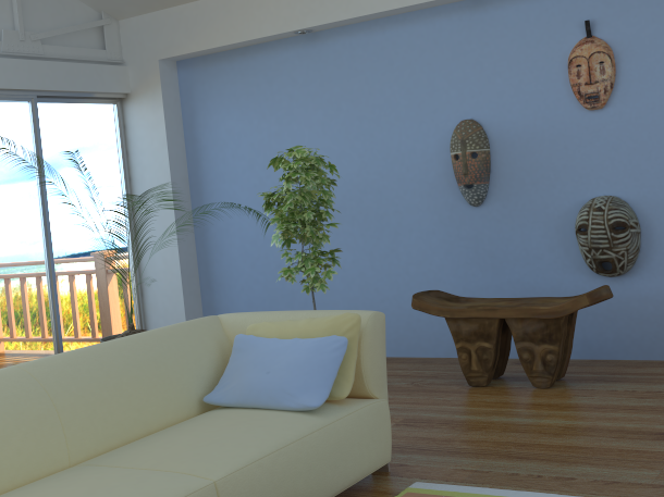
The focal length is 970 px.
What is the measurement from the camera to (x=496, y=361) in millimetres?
5288

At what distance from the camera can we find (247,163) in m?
6.83

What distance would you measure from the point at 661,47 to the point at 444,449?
8.58 feet

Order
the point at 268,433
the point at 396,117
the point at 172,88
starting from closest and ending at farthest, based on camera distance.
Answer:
the point at 268,433, the point at 396,117, the point at 172,88

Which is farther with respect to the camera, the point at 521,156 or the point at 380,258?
the point at 380,258

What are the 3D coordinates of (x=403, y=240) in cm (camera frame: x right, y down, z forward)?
(46, -5, 626)

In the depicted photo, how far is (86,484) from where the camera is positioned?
289cm

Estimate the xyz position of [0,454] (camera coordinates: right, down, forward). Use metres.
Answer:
(-1.03, 0.64, 3.01)

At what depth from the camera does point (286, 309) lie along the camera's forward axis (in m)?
6.79

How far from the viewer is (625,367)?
17.8 ft

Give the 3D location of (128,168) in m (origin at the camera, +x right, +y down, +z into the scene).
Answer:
(-1.52, -0.60, 7.16)

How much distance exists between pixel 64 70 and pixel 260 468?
425 cm

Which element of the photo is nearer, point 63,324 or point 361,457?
point 361,457

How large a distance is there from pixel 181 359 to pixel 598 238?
8.74 ft

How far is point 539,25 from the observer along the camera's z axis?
5.64 meters

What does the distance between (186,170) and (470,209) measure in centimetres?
226

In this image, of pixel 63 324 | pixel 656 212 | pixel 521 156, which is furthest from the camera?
pixel 63 324

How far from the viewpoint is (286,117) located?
21.7ft

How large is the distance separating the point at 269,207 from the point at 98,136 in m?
2.01

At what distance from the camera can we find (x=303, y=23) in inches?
245

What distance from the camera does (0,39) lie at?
618 cm

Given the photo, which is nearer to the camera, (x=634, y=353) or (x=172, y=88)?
(x=634, y=353)

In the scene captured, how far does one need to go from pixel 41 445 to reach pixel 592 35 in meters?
3.84
